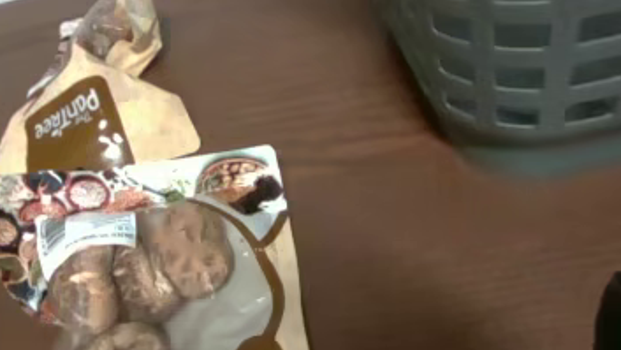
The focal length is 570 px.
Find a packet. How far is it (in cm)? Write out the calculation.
Position in the image: (150, 264)
Edges: (25, 309), (299, 284)
Span in pixels = √((299 - 25)² + (309 - 284)²) = 275 px
Real span ≈ 12.7 cm
Distance from the camera = focal length × real span / span in pixels = 570 × 12.7 / 275 = 26.3 cm
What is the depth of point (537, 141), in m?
0.27
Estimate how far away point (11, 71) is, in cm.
51.9
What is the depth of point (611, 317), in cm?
8.6
